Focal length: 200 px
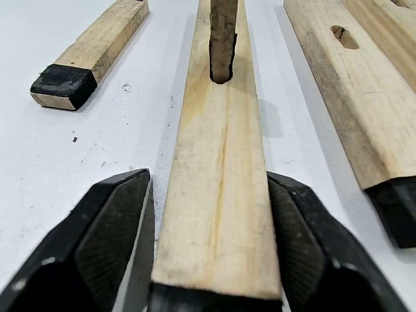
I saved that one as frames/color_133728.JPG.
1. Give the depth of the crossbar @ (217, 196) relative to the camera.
approximately 7.4 centimetres
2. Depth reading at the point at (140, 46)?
approximately 17.4 centimetres
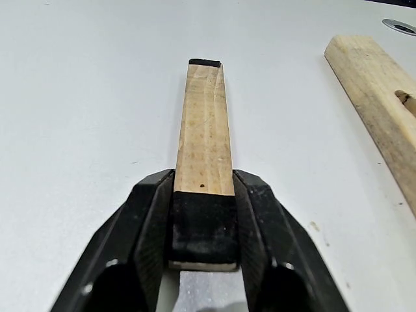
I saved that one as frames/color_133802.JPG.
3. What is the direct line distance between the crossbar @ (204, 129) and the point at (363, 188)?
approximately 9.9 centimetres
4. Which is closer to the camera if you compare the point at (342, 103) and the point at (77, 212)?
the point at (77, 212)
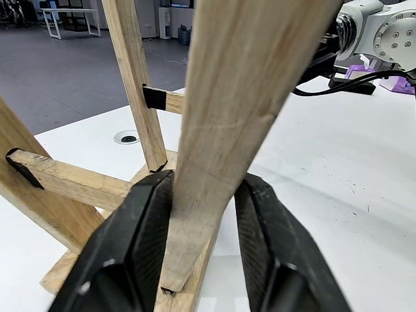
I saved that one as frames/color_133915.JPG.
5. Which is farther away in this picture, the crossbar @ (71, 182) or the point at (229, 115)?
the crossbar @ (71, 182)
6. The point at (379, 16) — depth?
approximately 23.3 centimetres
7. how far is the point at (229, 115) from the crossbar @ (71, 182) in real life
approximately 9.8 centimetres
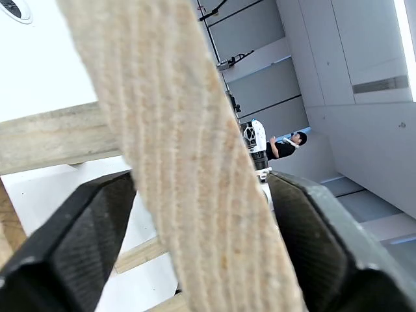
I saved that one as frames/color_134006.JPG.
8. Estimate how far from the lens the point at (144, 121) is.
approximately 6.1 centimetres
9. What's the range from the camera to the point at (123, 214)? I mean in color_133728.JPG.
approximately 7.5 centimetres
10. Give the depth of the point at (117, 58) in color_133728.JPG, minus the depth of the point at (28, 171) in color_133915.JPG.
4.9 centimetres
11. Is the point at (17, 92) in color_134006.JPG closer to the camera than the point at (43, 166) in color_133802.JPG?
no
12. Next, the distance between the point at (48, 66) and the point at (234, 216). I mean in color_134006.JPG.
approximately 38.6 centimetres
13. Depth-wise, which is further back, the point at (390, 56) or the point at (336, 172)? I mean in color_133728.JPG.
the point at (390, 56)
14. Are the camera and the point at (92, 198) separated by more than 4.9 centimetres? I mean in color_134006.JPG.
yes
